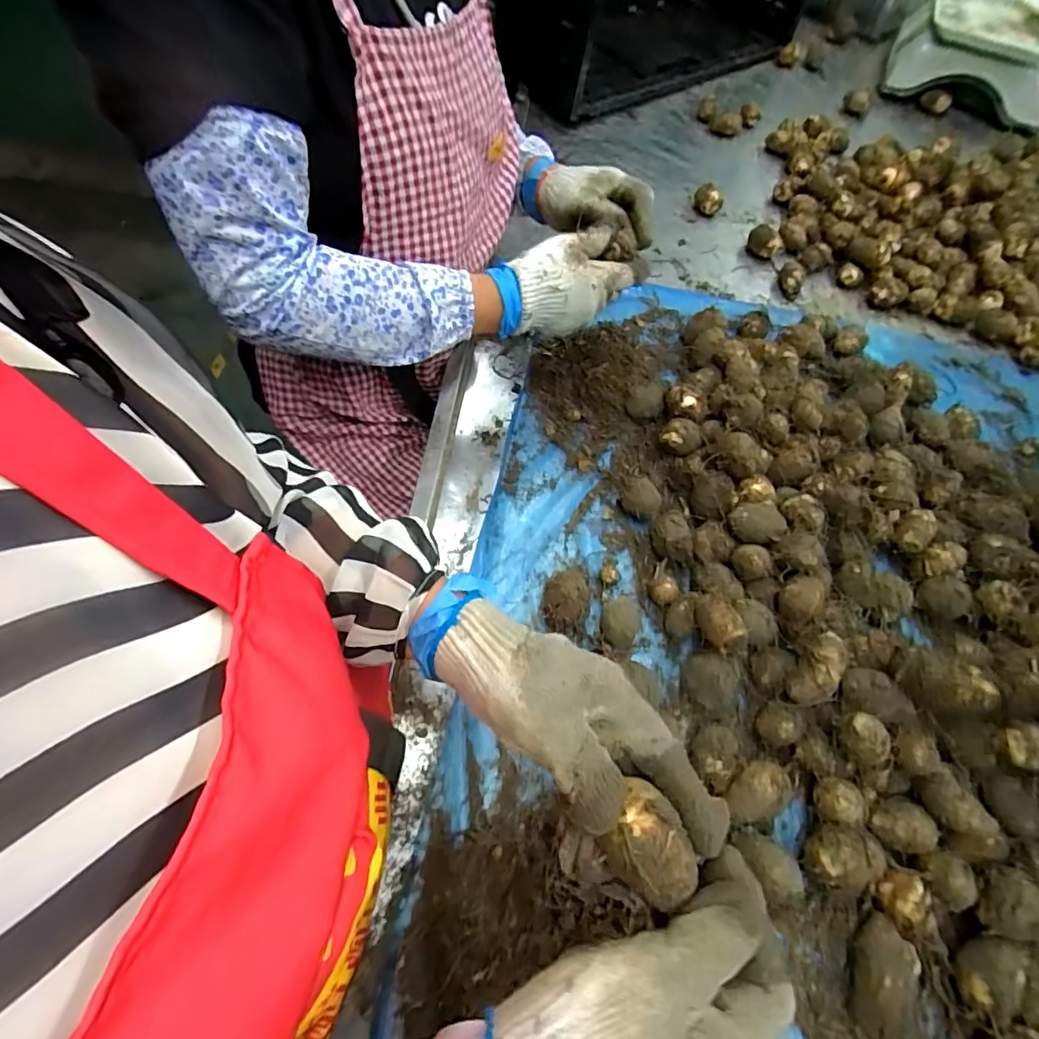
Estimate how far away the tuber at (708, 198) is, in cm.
81.7
